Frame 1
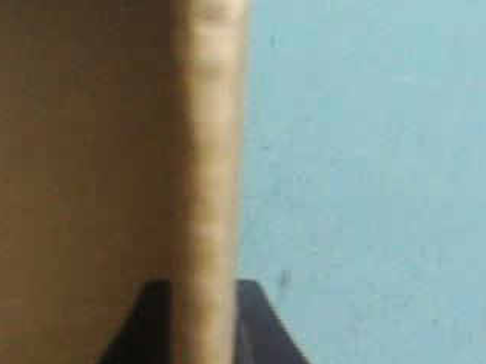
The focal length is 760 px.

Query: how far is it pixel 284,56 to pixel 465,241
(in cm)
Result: 15.0 centimetres.
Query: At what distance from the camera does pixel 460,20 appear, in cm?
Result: 48.6 centimetres.
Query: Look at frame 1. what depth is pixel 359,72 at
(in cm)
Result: 46.7 centimetres.
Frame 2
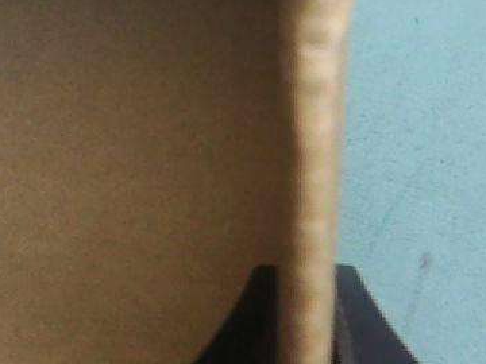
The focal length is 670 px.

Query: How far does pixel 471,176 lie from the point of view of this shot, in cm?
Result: 37.8 centimetres.
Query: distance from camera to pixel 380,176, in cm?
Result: 38.1 centimetres.
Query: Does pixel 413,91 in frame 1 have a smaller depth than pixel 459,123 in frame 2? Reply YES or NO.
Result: NO.
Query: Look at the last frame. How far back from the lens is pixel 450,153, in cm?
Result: 38.1 centimetres.
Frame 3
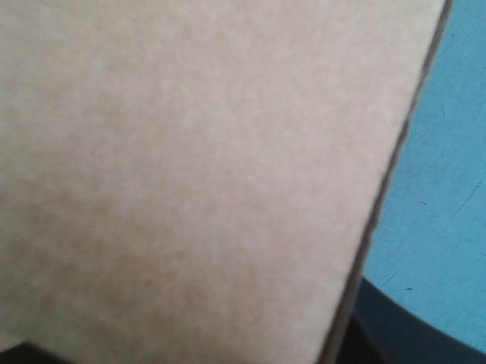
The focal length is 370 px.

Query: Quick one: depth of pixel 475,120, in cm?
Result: 25.2 centimetres.
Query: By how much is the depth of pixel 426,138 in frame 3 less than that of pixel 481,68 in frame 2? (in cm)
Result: 13.6 centimetres.
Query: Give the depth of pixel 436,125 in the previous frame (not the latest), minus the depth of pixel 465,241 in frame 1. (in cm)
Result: -6.7 centimetres.
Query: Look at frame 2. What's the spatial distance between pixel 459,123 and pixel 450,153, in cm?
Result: 1.9 centimetres.
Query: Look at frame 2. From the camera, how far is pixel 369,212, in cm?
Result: 37.8 centimetres.
